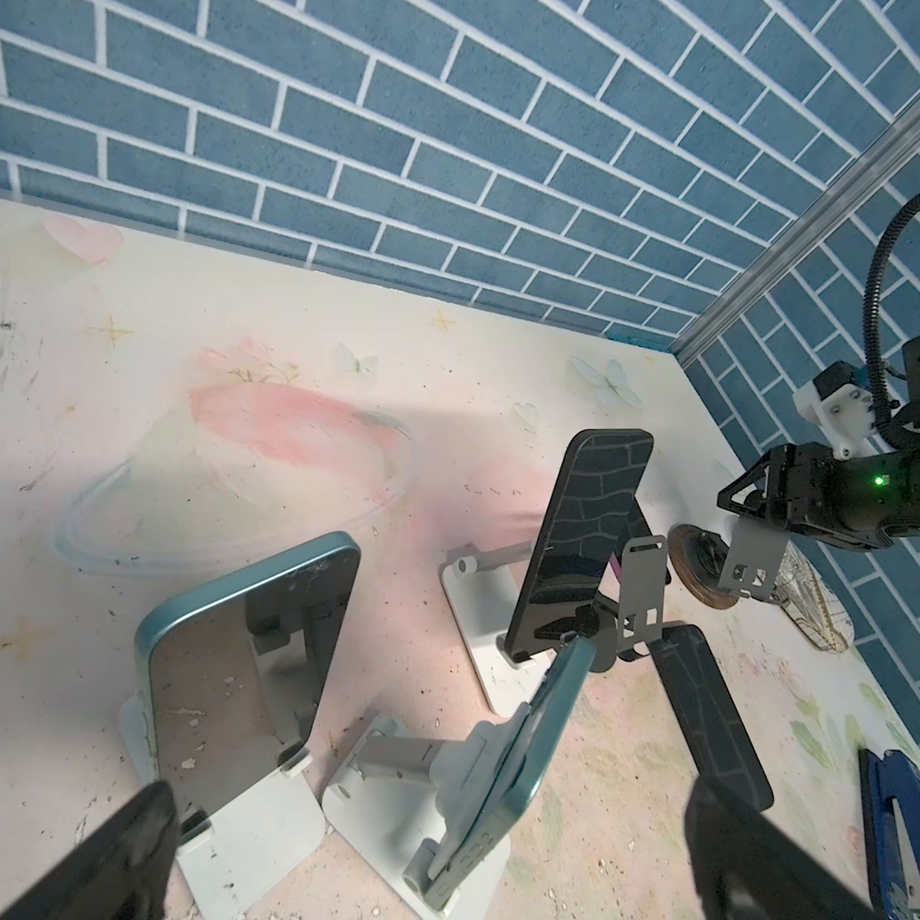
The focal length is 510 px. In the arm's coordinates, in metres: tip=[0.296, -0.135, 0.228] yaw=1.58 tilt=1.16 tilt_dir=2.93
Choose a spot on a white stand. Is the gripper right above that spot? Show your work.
White stand: pixel (266, 832)
Spot straight below the gripper: (220, 878)
Gap right in the image: about 0.018 m
Gap up in the image: about 0.019 m
Image right, in the arm's axes = (cos(yaw), sin(yaw)) = (cos(1.58), sin(1.58)) = (-0.009, 1.000)
Image up, in the arm's axes = (-sin(yaw), cos(yaw)) = (-1.000, -0.009)
Move = gap right * image right + gap up * image up = 0.018 * (-0.009, 1.000) + 0.019 * (-1.000, -0.009) = (-0.019, 0.018) m
New position = tip + move = (0.296, -0.135) + (-0.019, 0.018) = (0.277, -0.117) m
Length of the move = sqrt((-0.019)^2 + 0.018^2) = 0.026 m
Lined up (within 0.02 m)? 0.026 >= 0.02, so no
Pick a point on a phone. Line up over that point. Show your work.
Phone: pixel (593, 509)
Spot straight below the gripper: (220, 878)
Gap right in the image: about 0.156 m
Gap up in the image: about 0.166 m
Image right, in the arm's axes = (cos(yaw), sin(yaw)) = (cos(1.58), sin(1.58)) = (-0.009, 1.000)
Image up, in the arm's axes = (-sin(yaw), cos(yaw)) = (-1.000, -0.009)
Move = gap right * image right + gap up * image up = 0.156 * (-0.009, 1.000) + 0.166 * (-1.000, -0.009) = (-0.167, 0.155) m
New position = tip + move = (0.296, -0.135) + (-0.167, 0.155) = (0.129, 0.020) m
Length of the move = sqrt((-0.167)^2 + 0.155^2) = 0.228 m
Lined up before the move (within 0.02 m)? 0.228 >= 0.02, so no
